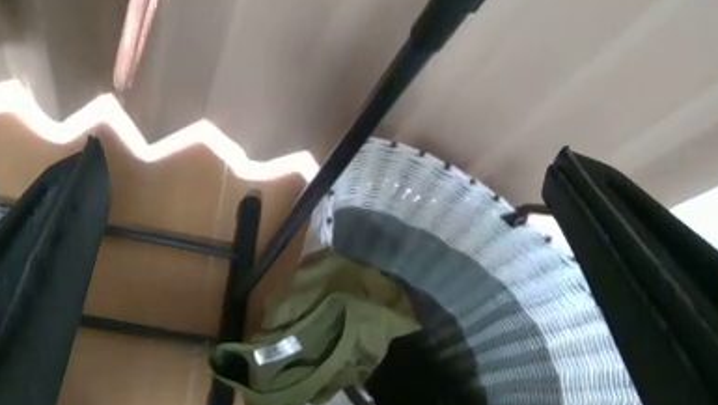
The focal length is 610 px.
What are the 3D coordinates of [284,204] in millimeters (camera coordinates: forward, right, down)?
(1122, -141, 4)

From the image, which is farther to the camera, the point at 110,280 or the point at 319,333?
the point at 110,280

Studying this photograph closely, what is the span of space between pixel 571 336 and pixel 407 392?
13.18 inches

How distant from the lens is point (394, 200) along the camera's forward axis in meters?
0.810

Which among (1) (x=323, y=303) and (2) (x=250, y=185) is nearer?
(1) (x=323, y=303)

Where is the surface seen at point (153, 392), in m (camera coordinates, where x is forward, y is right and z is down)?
(0.929, -0.326, 0.303)

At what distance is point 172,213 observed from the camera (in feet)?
3.403

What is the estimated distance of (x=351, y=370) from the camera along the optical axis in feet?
1.803

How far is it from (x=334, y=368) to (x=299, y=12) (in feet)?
1.536

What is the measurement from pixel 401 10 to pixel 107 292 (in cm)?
63.4

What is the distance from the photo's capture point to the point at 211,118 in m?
1.022

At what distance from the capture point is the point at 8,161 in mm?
960

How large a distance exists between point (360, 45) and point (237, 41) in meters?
0.173

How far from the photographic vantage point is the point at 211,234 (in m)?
1.055

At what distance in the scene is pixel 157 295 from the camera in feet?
3.229

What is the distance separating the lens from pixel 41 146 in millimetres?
989

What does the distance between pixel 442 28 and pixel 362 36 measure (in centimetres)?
42.2

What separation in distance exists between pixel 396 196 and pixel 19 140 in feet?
2.175

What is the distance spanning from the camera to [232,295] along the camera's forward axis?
1015mm

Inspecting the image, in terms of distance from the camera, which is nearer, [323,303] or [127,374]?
[323,303]

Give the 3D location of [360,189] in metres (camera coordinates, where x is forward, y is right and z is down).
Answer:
(0.789, 0.001, -0.017)
